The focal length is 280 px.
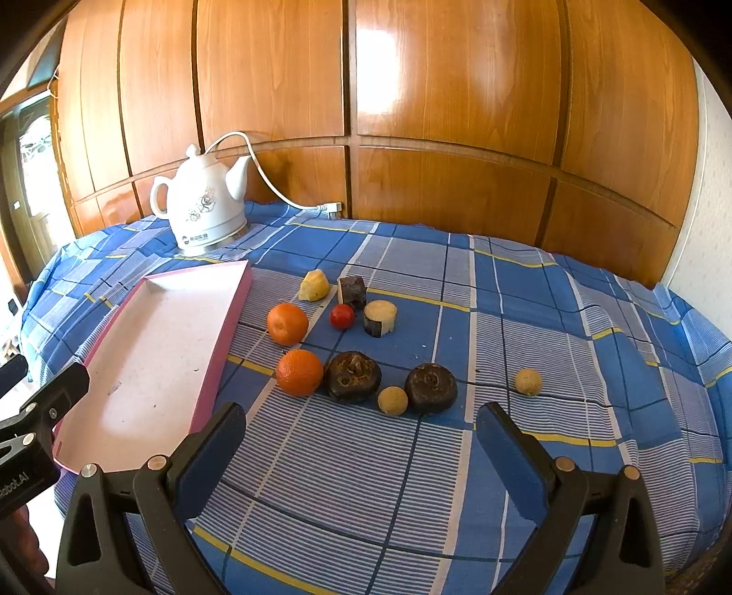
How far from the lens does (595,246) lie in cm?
41.5

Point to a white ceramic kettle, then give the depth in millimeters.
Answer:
[203, 208], 398 millimeters

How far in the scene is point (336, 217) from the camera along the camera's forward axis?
0.545m

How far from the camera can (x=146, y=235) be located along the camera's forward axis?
57.2cm

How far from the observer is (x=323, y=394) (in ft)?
0.770

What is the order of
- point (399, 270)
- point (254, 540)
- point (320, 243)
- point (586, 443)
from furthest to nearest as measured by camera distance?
point (320, 243), point (399, 270), point (586, 443), point (254, 540)

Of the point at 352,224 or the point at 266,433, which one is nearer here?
the point at 266,433

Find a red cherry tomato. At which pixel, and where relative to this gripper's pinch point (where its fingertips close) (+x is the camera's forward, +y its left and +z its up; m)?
[341,316], offset (0.159, 0.020, 0.040)

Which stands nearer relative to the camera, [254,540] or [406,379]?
[254,540]

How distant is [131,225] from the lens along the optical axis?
0.639m

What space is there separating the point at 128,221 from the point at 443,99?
42.36 inches

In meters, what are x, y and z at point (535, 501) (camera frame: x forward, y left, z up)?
(0.055, -0.049, -0.051)

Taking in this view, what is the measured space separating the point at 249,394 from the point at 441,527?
0.190 meters

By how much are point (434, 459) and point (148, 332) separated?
13.77 inches

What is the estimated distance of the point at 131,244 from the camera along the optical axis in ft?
1.758

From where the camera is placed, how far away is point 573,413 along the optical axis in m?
0.204

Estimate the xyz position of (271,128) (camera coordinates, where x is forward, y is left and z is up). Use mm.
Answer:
(462, 185, 395)

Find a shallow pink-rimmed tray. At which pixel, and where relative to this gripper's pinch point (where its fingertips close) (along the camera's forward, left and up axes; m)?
(228,316), offset (0.141, 0.138, 0.040)

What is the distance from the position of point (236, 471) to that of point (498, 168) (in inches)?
22.16

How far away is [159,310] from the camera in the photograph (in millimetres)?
317
